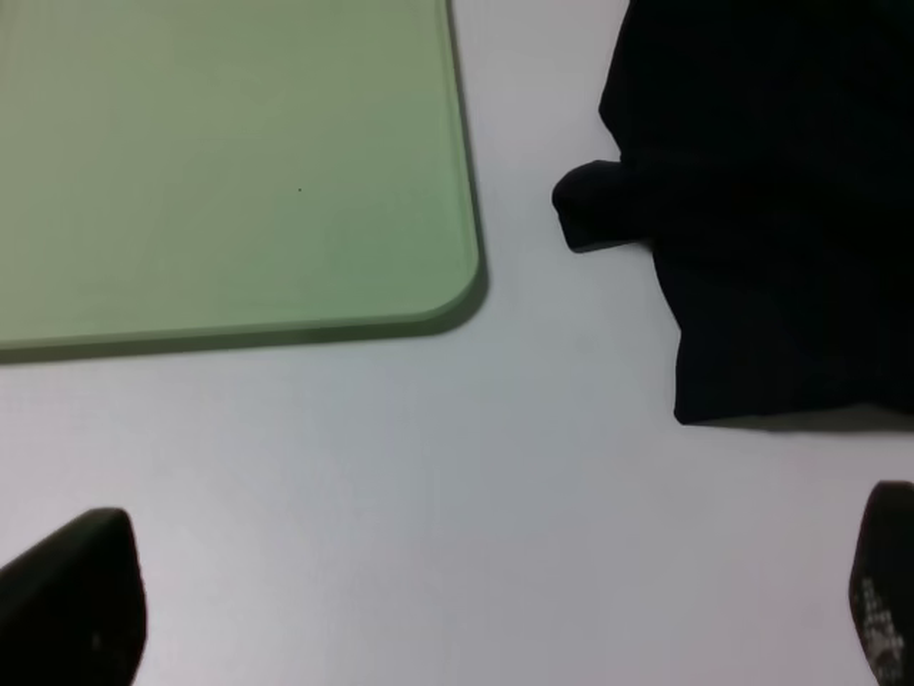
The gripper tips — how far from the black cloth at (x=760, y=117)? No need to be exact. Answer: About 0.35 meters.
